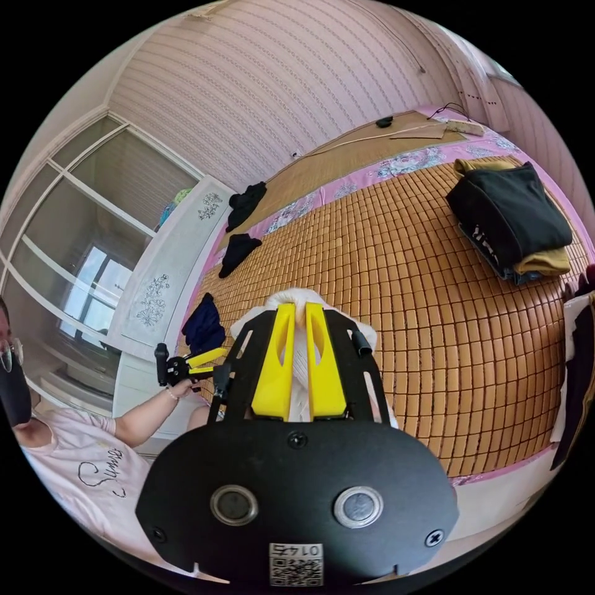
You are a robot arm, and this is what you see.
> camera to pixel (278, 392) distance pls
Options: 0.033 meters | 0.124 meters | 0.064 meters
0.064 meters
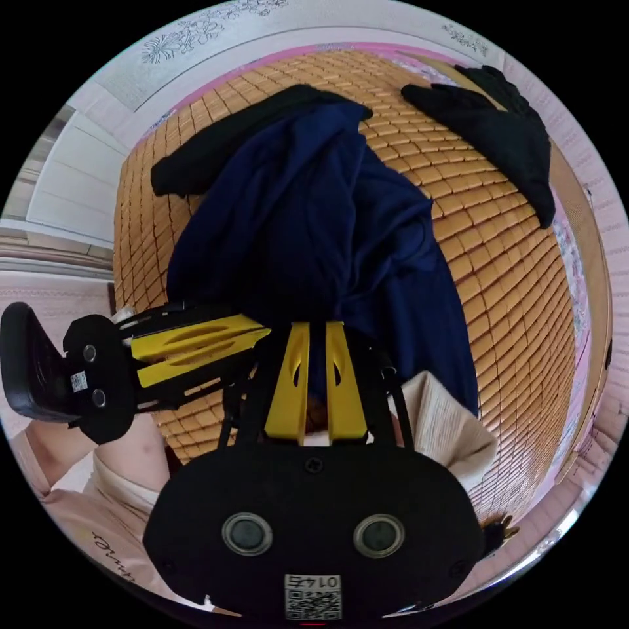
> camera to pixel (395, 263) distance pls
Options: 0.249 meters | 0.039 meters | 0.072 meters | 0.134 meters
0.134 meters
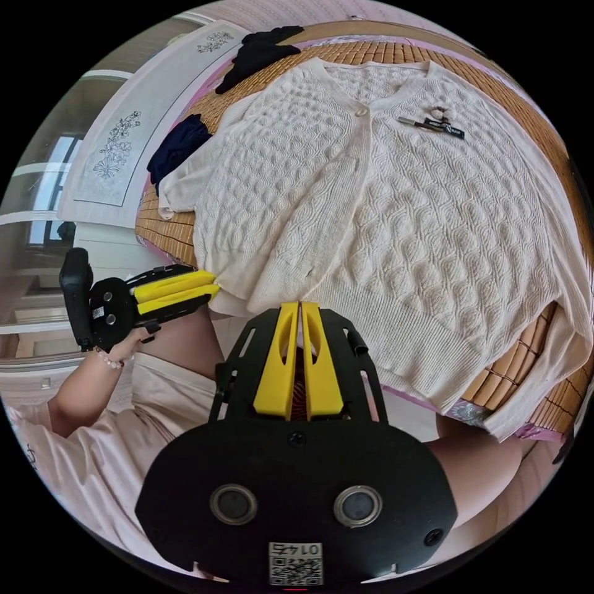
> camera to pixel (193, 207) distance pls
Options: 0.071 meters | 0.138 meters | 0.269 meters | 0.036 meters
0.269 meters
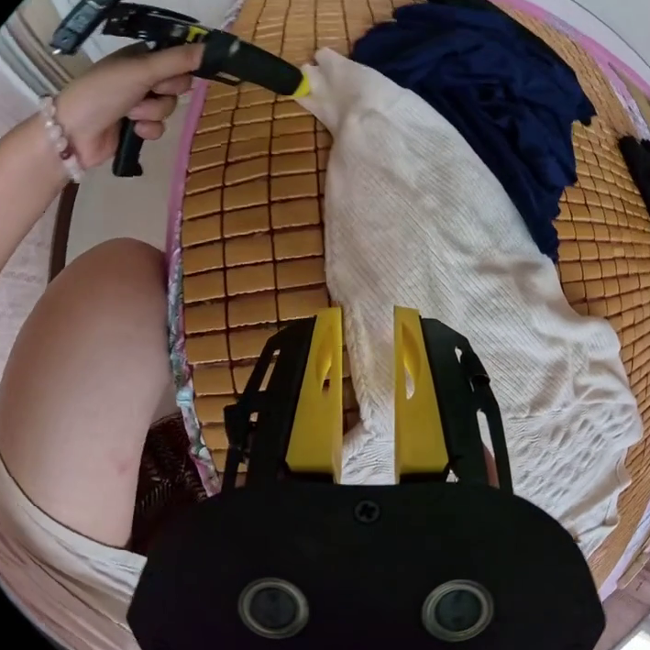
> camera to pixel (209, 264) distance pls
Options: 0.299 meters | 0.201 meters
0.201 meters
